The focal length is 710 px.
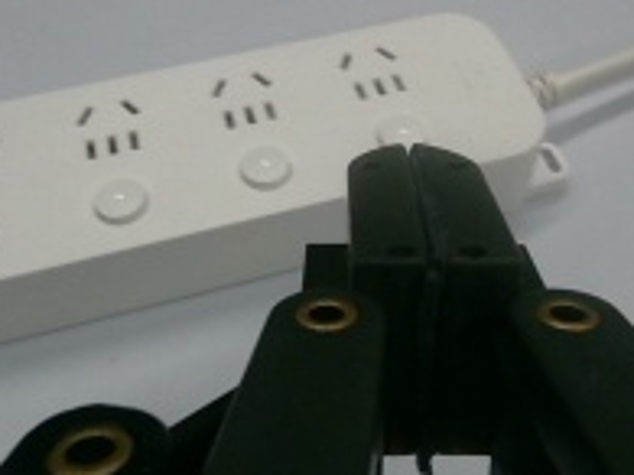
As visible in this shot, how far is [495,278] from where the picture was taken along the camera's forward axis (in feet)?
0.267

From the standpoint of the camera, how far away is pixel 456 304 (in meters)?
0.083

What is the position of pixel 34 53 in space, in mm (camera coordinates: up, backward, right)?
(73, -286, -111)

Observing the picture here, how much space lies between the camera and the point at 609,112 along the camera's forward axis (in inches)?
10.09

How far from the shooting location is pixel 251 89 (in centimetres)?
22.6

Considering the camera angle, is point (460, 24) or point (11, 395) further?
point (460, 24)

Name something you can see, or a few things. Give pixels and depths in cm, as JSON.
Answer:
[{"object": "power strip", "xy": [193, 164], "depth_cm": 20.9}]

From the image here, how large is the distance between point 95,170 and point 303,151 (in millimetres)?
61

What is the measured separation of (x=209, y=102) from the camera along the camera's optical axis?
223mm

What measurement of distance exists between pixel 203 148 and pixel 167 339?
0.190 ft

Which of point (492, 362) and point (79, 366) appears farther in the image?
point (79, 366)

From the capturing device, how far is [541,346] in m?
0.072

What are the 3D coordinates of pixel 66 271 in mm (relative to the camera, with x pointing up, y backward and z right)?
(-9, -193, -67)

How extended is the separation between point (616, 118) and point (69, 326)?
0.201 metres

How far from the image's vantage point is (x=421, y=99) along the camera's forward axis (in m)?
0.222

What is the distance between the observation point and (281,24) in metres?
0.291

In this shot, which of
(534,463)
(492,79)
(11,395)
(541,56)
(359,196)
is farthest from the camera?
(541,56)

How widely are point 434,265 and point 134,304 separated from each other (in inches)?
5.86
